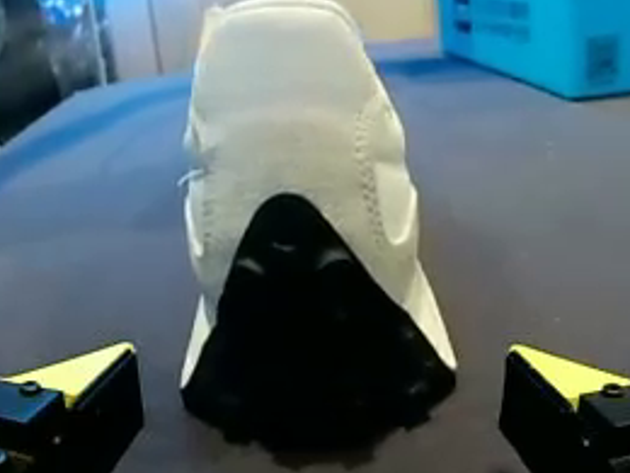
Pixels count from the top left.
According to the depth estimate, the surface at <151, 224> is thirty-one centimetres from the camera.
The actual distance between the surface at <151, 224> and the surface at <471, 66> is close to forty-nine centimetres.
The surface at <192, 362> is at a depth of eighteen centimetres.
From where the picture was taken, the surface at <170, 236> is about twenty-nine centimetres away.
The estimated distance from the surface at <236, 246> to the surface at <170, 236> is eighteen centimetres.
